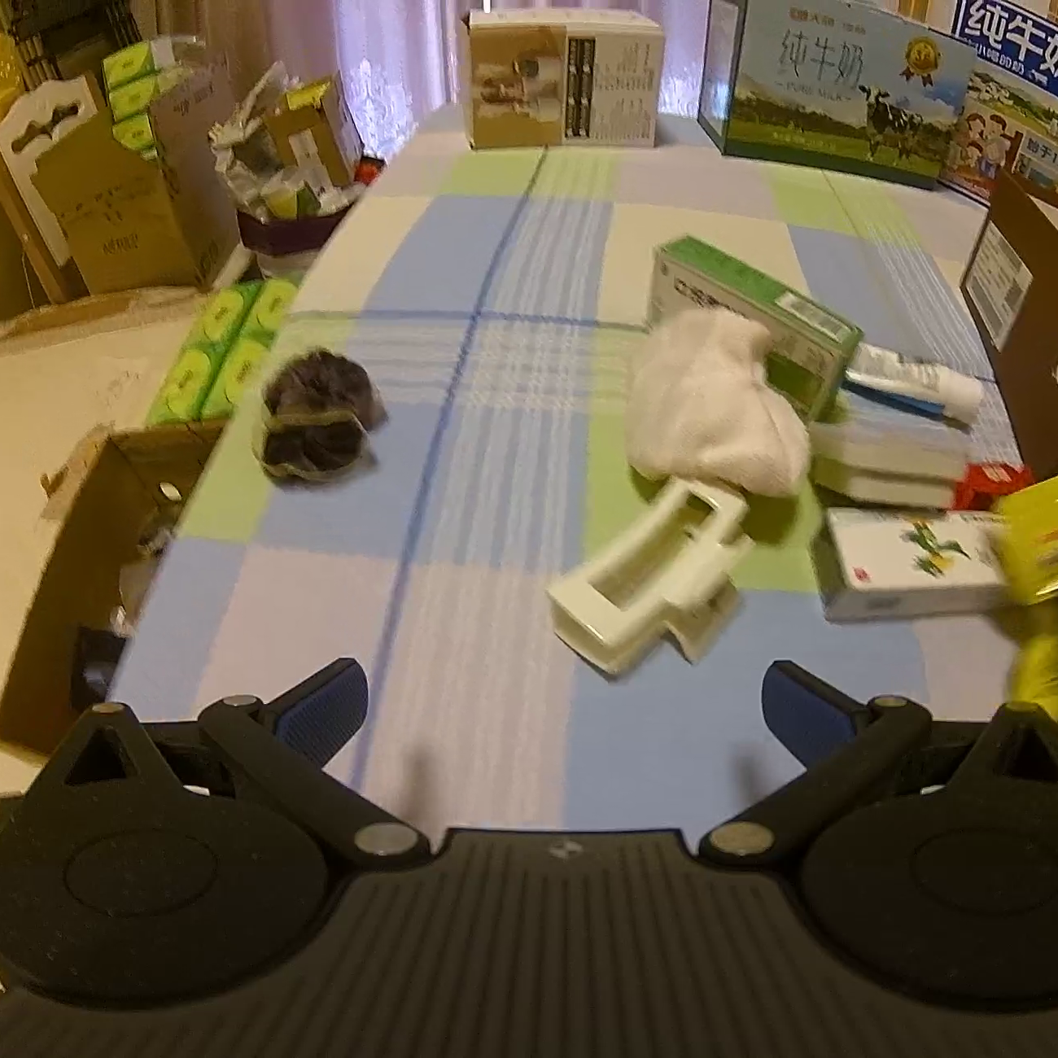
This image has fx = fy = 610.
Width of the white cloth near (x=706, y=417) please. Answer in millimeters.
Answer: The real-world width of the white cloth near (x=706, y=417) is close to 72 millimeters.
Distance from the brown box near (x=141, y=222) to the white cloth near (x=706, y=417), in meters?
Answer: The vector from the white cloth near (x=706, y=417) to the brown box near (x=141, y=222) has a length of 1.071 meters.
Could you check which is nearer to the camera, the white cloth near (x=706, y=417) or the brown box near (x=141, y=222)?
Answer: Comparing the white cloth near (x=706, y=417) and the brown box near (x=141, y=222), the smaller distance from the camera belongs to the white cloth.
